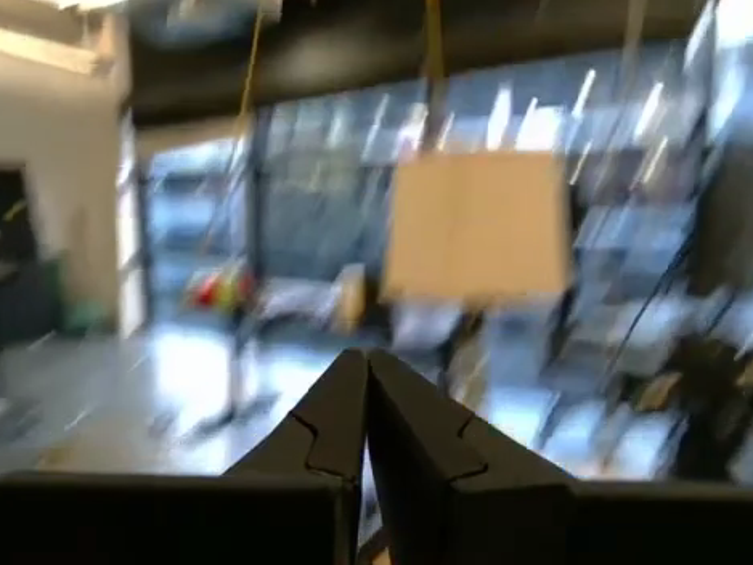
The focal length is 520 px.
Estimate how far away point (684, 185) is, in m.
2.498
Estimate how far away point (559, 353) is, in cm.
292.1
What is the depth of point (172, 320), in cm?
464.2
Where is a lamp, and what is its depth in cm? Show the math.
Location: (477, 227)
Edge pixels: (387, 229), (569, 229)
Apparent size = 569 - 387 = 182 px
Actual size: about 23.6 cm
Distance = focal length * actual size / apparent size = 520 * 23.6 / 182 = 67.4 cm
